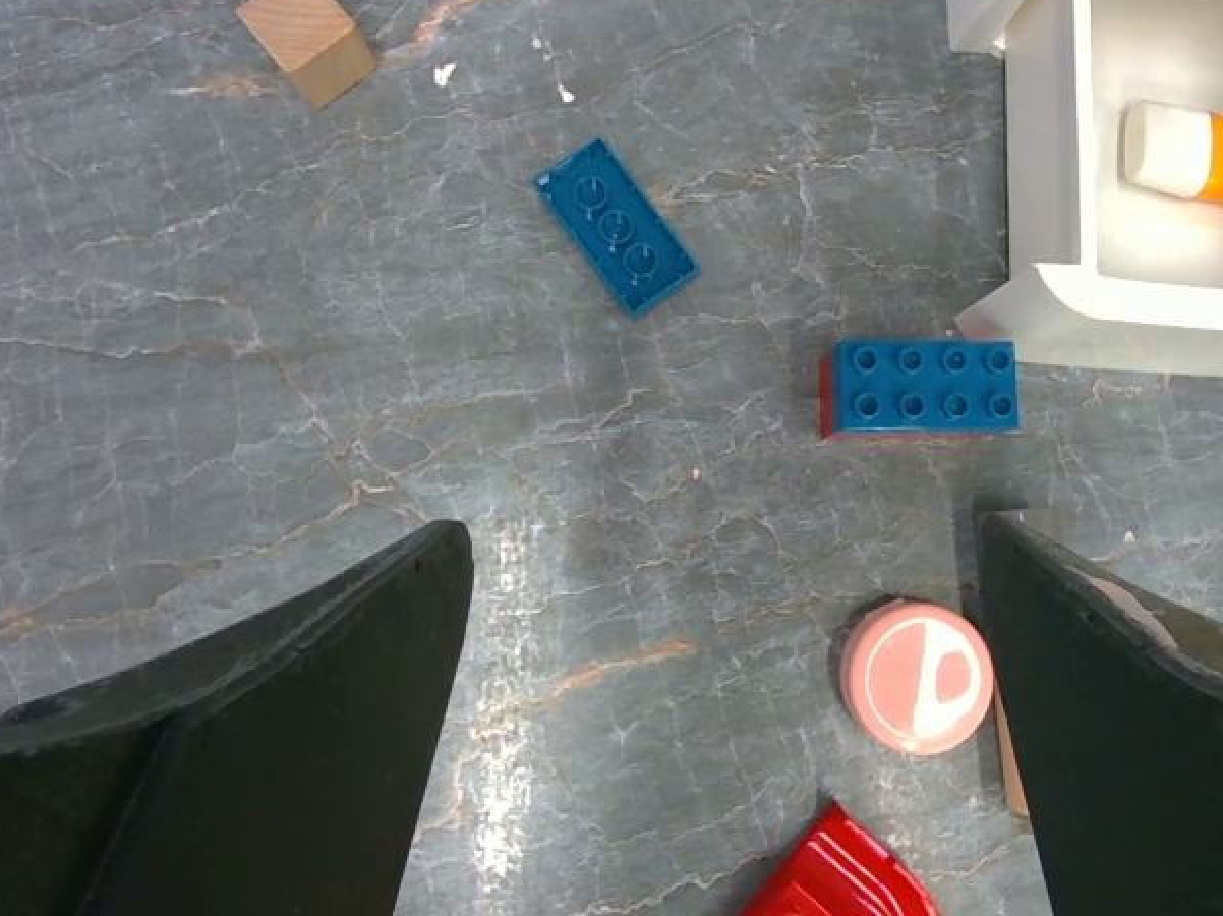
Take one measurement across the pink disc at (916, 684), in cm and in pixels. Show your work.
Physical span ≈ 5.5 cm
Endpoints: (916, 601), (916, 756)
Span in the image = 756 − 601 = 155 px
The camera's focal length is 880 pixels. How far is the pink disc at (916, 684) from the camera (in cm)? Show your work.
Depth = focal length × physical span / span in the image = 880 × 5.5 / 155 = 31.2 cm
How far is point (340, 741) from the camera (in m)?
0.098
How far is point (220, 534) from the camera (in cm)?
31.5
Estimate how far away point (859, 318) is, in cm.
34.8
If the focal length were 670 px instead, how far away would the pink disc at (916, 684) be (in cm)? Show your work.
Depth = focal length × physical span / span in the image = 670 × 5.5 / 155 = 23.8 cm
